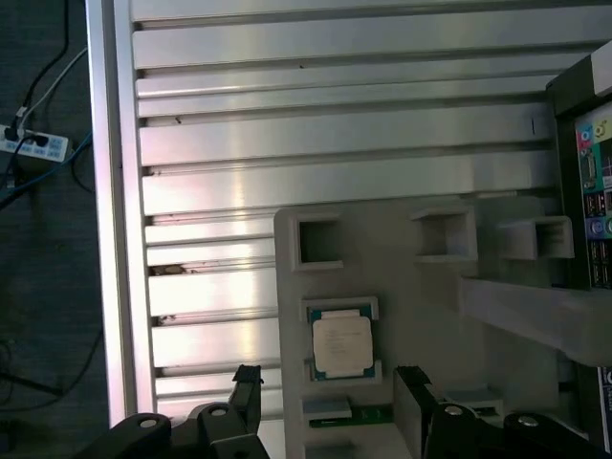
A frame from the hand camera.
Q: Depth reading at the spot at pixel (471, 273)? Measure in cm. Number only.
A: 29.8
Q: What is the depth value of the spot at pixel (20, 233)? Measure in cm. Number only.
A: 110.7
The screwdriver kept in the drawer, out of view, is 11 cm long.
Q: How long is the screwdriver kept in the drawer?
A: The screwdriver in the drawer is 11 cm long.
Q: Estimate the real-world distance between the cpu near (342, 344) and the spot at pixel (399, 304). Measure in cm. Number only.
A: 5.6
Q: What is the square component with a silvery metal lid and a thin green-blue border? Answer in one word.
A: CPU
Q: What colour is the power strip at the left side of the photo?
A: The power strip is white.
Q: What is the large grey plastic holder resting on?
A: a slatted metal surface
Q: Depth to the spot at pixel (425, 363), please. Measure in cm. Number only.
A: 29.4
